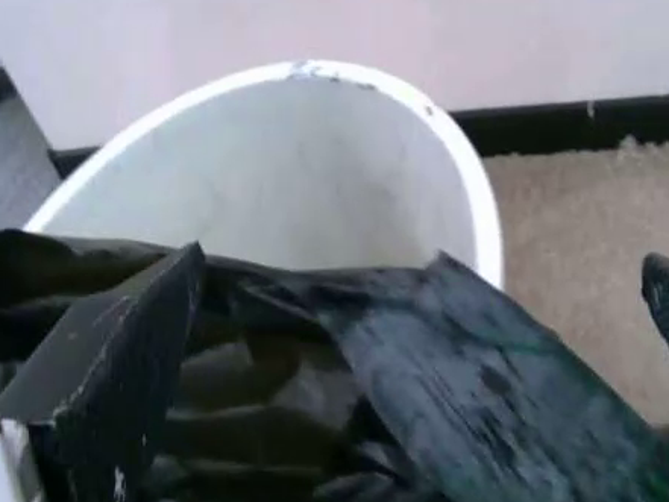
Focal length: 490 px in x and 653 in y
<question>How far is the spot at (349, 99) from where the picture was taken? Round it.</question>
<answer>29 cm.</answer>
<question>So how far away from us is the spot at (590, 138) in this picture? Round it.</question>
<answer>58 cm.</answer>
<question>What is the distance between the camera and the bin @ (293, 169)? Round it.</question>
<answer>31 cm.</answer>
